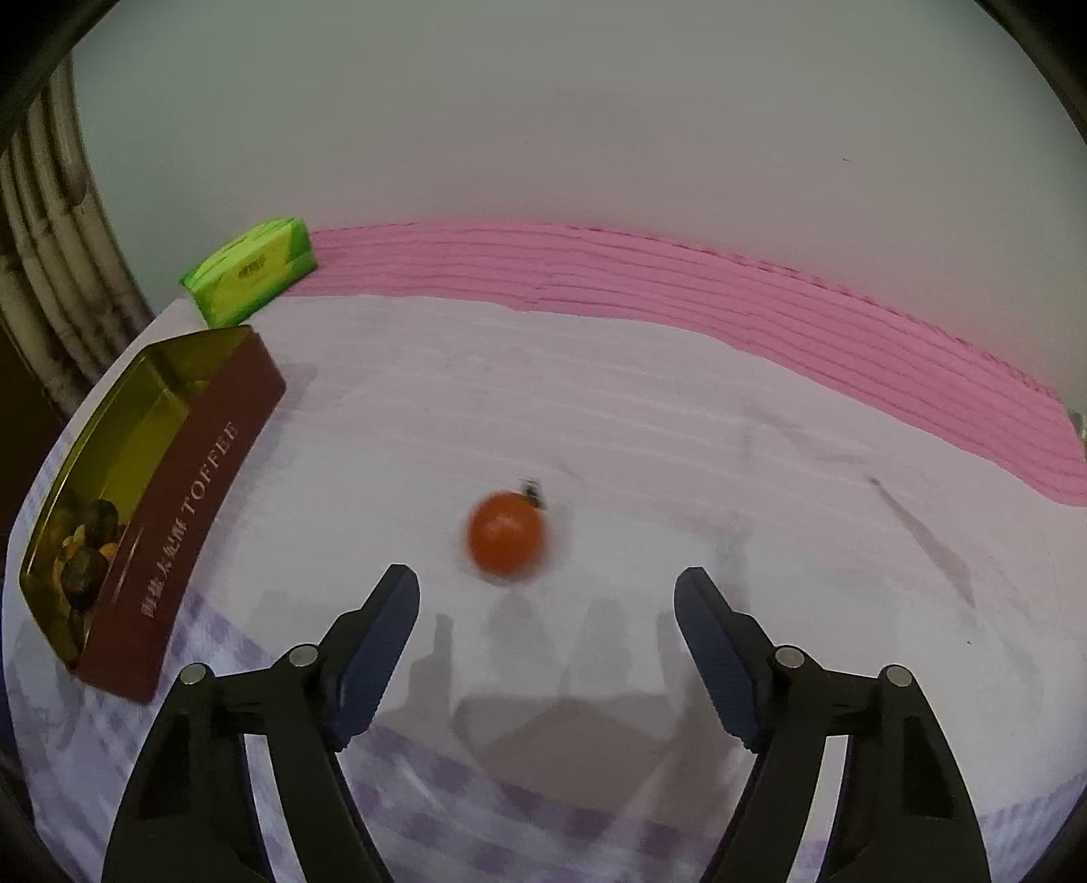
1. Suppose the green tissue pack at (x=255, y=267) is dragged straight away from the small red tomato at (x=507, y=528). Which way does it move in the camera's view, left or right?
left
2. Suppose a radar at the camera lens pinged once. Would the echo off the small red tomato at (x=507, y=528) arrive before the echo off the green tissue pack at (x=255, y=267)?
yes
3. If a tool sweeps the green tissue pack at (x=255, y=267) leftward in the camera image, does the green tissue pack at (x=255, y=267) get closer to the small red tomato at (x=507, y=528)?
no
